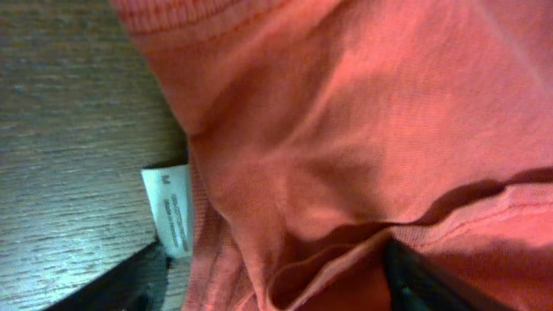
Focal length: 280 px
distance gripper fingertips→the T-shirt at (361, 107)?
56 millimetres

